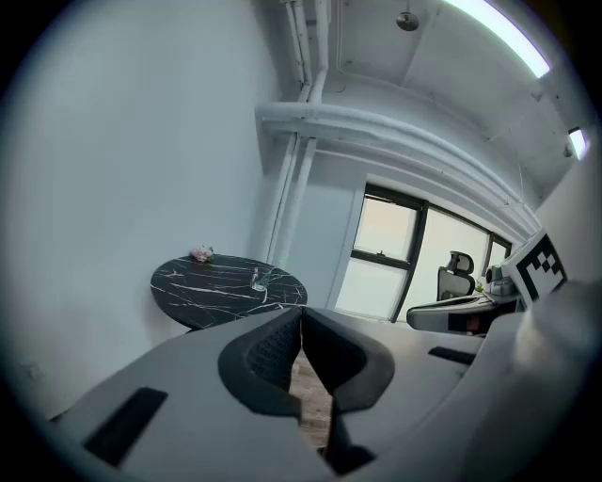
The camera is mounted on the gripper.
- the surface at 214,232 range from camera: 1.08 meters
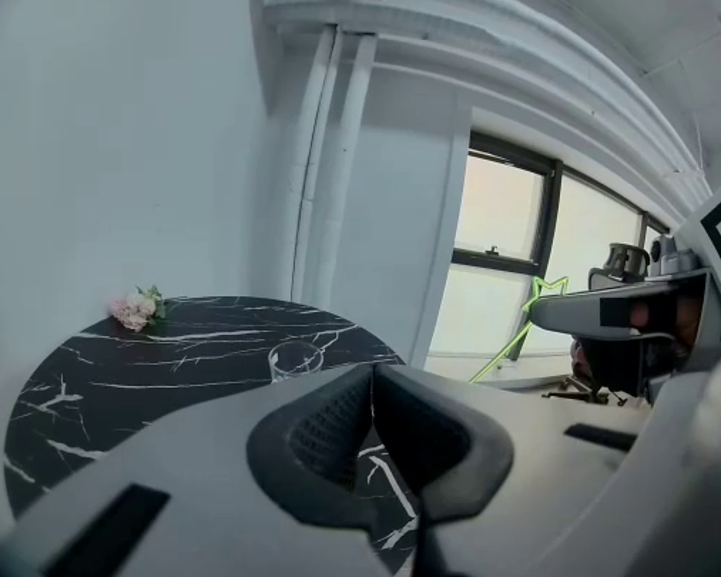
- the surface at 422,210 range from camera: 1.14 meters
